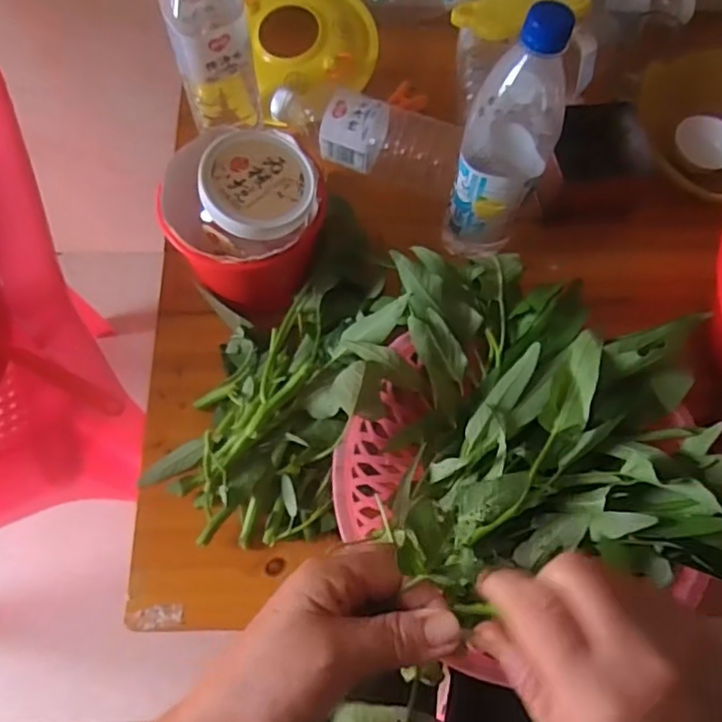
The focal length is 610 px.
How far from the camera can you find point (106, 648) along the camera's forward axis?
92.5 centimetres

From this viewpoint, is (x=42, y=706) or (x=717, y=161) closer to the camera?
(x=717, y=161)

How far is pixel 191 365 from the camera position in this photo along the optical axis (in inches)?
20.89

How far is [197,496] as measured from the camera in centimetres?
48.1

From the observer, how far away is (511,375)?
443 mm

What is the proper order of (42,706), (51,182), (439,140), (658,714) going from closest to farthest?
(658,714), (439,140), (42,706), (51,182)

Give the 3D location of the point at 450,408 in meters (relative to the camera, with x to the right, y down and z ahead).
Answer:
(0.067, 0.036, 0.457)

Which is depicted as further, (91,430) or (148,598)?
(91,430)

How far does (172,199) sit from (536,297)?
0.968 feet

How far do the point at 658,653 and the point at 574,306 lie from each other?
283mm

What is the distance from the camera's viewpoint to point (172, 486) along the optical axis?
48.1 cm

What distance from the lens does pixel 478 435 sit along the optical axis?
0.435 m

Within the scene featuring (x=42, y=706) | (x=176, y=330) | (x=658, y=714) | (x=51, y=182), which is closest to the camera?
(x=658, y=714)

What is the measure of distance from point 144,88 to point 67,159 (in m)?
0.178

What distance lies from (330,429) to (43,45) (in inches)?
32.21

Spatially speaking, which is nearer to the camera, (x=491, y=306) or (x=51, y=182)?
(x=491, y=306)

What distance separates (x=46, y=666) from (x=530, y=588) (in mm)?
931

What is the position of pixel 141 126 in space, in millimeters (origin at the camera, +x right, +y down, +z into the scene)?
(-389, -415, 1078)

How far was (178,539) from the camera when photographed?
1.549ft

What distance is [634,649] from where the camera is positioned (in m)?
0.227

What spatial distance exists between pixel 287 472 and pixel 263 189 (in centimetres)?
21.5

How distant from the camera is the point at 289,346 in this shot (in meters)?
0.520

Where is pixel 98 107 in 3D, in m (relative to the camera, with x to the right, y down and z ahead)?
(-0.438, -0.423, 1.015)
